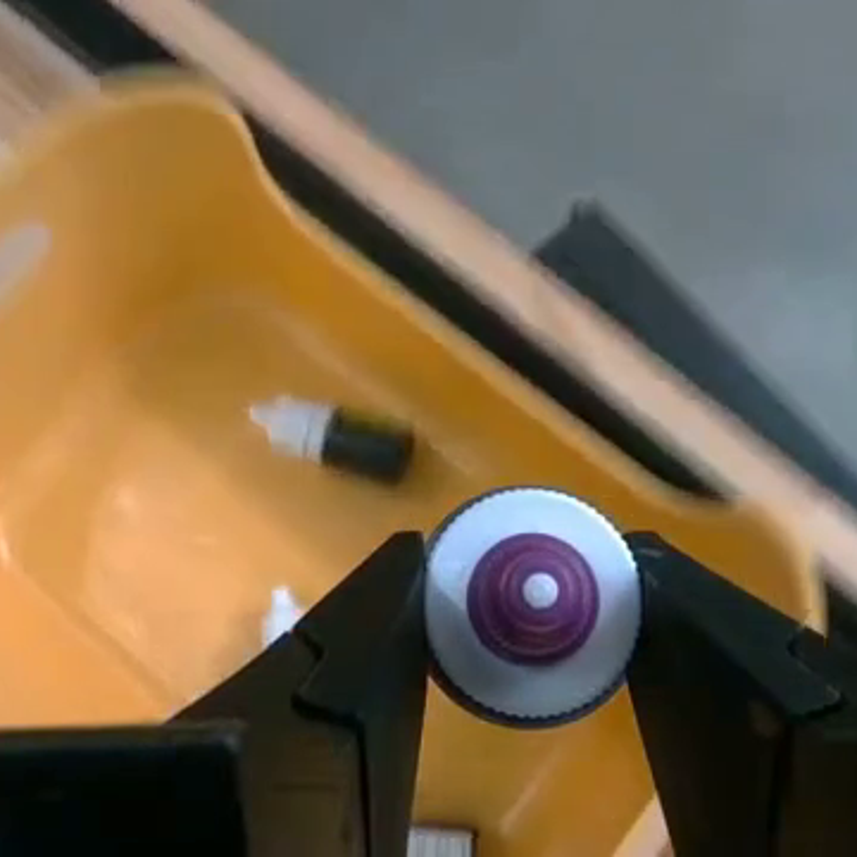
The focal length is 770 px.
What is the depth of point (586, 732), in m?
0.21
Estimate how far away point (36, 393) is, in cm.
21.6
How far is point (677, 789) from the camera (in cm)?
8.1
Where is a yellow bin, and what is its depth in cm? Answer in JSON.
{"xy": [10, 520], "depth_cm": 22.3}
